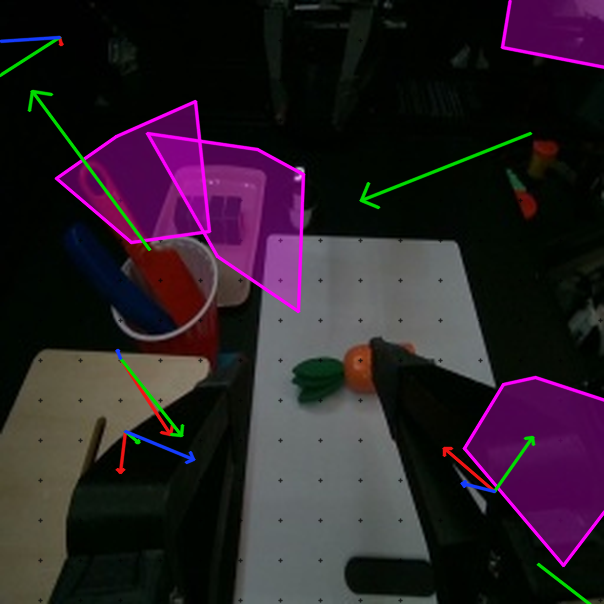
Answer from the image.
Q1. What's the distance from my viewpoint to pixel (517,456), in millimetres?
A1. 73 millimetres

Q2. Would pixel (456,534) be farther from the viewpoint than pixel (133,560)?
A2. yes

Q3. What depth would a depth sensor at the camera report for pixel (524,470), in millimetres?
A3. 72 millimetres

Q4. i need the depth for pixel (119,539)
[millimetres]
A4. 69 millimetres

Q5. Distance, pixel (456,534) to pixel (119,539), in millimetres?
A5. 85 millimetres

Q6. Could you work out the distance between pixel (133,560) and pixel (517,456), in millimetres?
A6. 76 millimetres

